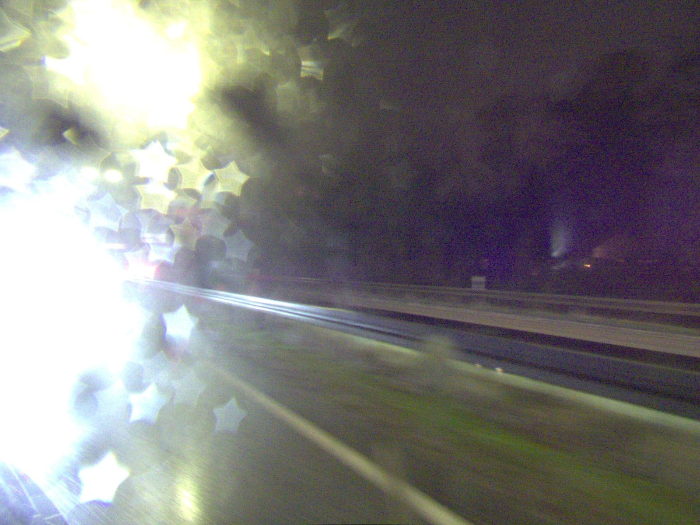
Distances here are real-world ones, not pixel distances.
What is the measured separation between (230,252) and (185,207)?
91.7ft

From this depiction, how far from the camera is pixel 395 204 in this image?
28.0m

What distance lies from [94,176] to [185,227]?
32.4m

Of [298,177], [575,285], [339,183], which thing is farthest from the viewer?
[339,183]

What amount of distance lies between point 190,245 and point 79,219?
22150 mm

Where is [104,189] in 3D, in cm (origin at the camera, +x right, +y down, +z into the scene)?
(-2471, -714, 4478)

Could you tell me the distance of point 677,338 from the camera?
10.1 meters

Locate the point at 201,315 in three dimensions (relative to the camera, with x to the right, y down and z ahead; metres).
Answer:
(-3.90, 1.34, 11.54)

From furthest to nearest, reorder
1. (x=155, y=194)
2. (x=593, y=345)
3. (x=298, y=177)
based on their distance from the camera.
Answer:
(x=298, y=177) → (x=155, y=194) → (x=593, y=345)

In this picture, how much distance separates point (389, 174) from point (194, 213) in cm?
5921

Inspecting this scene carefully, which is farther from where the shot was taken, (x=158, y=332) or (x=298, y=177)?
(x=298, y=177)

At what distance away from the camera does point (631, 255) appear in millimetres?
26986

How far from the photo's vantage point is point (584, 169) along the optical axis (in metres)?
24.4

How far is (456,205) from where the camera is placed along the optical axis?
56.1 metres

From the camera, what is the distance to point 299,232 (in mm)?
46655

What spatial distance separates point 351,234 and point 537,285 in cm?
4012

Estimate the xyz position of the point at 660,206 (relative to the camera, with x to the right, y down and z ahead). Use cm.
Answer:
(1798, -316, 2474)

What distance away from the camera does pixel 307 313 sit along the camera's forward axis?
7162 millimetres

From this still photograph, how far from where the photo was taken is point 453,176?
55031mm

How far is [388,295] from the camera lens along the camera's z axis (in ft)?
74.4

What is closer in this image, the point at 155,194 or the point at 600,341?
the point at 600,341

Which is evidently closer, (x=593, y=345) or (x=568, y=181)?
(x=593, y=345)

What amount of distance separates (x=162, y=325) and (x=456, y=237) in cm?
1642
